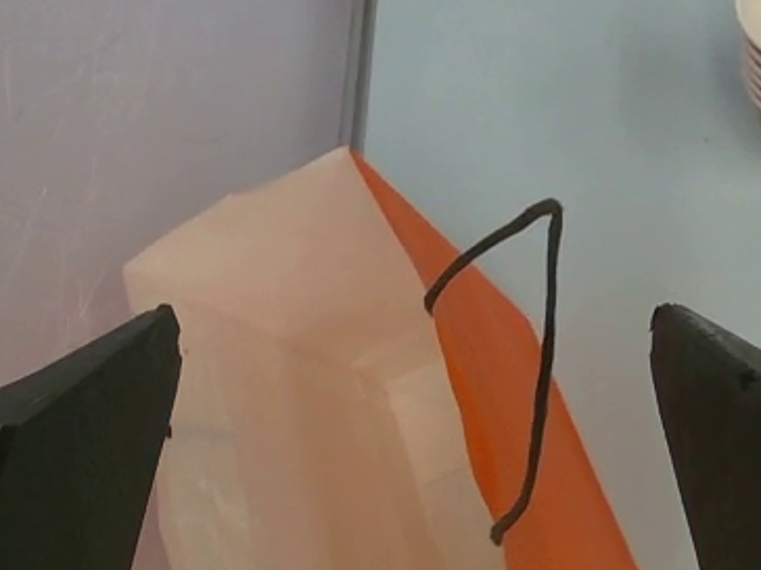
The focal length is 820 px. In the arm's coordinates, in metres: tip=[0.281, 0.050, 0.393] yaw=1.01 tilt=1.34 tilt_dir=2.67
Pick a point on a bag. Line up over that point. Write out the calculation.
Bag: at (360, 426)
Going straight down, the gripper lands at: (663, 507)
Gap right in the picture ≈ -0.160 m
Gap up in the picture ≈ 0.047 m
Picture right, in the arm's axes = (cos(yaw), sin(yaw)) = (cos(1.01), sin(1.01)) = (0.532, 0.847)
Picture up, in the arm's axes = (-sin(yaw), cos(yaw)) = (-0.847, 0.532)
Move = gap right × picture right + gap up × picture up = -0.160 × (0.532, 0.847) + 0.047 × (-0.847, 0.532) = (-0.125, -0.111) m
New position = tip + move = (0.281, 0.050) + (-0.125, -0.111) = (0.156, -0.061) m
Distance to move = √((-0.125)² + (-0.111)²) = 0.167 m
Lined up before the move (within 0.02 m)? 0.167 ≥ 0.02, so no
